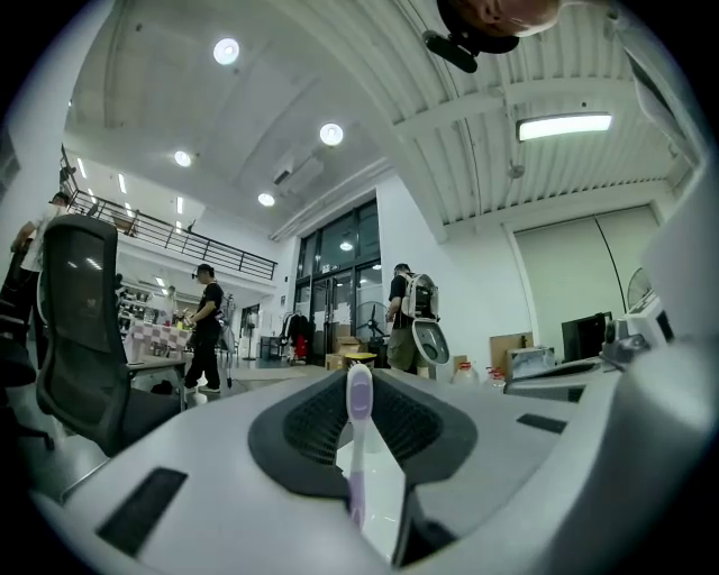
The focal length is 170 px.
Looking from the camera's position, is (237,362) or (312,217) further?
(312,217)

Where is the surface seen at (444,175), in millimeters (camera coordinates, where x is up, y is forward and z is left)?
(1444, 1828, -1102)

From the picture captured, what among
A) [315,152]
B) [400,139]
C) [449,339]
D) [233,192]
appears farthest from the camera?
[233,192]

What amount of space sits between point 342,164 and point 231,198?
162.86 inches

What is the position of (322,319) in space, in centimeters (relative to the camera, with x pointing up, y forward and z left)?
(-91.2, 467.0, 101.3)

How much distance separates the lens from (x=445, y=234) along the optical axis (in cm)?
268.9

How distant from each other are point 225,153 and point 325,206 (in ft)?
11.851

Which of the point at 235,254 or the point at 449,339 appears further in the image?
the point at 235,254

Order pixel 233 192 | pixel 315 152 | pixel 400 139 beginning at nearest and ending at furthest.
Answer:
pixel 400 139 < pixel 315 152 < pixel 233 192

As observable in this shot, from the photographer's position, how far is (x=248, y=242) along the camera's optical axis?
225.32 inches

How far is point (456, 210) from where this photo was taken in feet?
7.977

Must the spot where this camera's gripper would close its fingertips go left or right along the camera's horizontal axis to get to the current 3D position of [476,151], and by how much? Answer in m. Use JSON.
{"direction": "right", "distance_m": 1.342}

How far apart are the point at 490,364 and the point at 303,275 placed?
5710 mm

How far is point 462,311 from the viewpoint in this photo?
7.923ft

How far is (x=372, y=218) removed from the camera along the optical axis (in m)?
4.621

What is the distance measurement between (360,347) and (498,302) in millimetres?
2475

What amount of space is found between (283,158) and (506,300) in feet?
19.748

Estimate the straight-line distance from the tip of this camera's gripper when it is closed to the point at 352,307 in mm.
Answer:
4001

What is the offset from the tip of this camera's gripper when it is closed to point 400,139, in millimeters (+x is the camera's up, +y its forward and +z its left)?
(1412, 1138, -373)

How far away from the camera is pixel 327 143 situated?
3364 mm

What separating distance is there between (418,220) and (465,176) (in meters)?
1.467

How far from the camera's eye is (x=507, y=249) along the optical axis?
85.22 inches

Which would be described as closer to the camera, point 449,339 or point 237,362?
point 449,339

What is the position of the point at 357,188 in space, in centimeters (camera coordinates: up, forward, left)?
(290.9, 455.5, 3.4)

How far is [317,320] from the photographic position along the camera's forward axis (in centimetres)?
482.1

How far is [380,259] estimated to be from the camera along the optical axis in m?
3.916

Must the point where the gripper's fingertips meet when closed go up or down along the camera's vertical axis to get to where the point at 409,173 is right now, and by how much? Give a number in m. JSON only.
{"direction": "up", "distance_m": 1.279}
